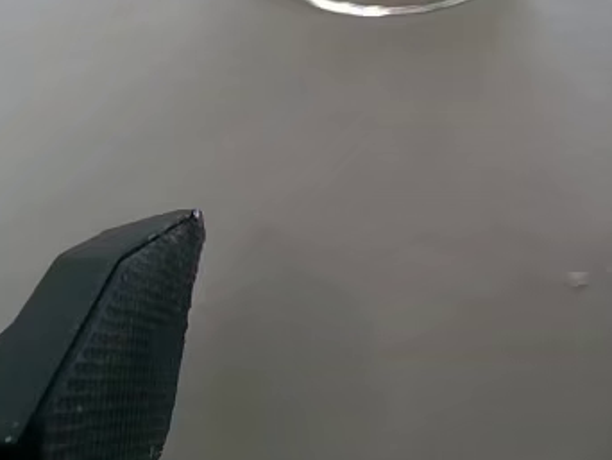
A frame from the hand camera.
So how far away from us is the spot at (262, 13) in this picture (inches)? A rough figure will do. Approx. 6in.
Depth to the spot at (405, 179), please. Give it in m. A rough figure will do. Approx. 0.12m.
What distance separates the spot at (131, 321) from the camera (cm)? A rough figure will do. Approx. 8cm.
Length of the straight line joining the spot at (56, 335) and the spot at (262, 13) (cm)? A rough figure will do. Approx. 11cm.
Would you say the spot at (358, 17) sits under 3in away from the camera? No.
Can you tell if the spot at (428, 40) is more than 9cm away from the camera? Yes.
